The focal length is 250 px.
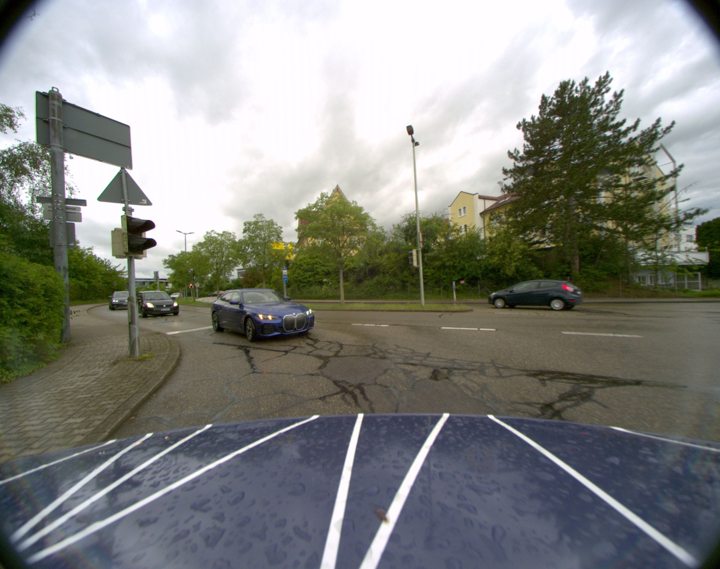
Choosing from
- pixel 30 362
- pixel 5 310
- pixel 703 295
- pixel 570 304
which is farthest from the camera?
pixel 703 295

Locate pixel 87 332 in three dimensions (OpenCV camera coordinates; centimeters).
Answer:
(-1057, 173, 975)

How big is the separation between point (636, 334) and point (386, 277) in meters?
19.4

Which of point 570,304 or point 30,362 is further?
point 570,304

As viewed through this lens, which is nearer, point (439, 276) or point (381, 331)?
point (381, 331)

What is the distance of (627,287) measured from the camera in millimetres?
18152

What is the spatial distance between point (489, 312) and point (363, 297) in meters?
16.4

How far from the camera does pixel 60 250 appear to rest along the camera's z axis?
7029mm

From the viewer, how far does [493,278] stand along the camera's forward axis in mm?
22317

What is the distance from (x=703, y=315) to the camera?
8293 mm

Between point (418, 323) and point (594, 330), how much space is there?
15.0 feet

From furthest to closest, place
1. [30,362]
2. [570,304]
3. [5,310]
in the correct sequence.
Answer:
[570,304], [30,362], [5,310]

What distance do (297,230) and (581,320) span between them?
508 inches

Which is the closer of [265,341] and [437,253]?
[265,341]

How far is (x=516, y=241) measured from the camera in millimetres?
18304

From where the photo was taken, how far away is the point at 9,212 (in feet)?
24.5

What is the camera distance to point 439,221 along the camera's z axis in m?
23.3

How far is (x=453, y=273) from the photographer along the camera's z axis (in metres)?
22.3

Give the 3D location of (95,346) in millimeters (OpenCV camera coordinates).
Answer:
(-7451, 1653, 7071)

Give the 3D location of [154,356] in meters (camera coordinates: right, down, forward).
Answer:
(-4.80, 1.61, 5.87)

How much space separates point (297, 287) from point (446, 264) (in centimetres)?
1918

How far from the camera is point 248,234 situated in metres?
18.7

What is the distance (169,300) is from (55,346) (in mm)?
10939
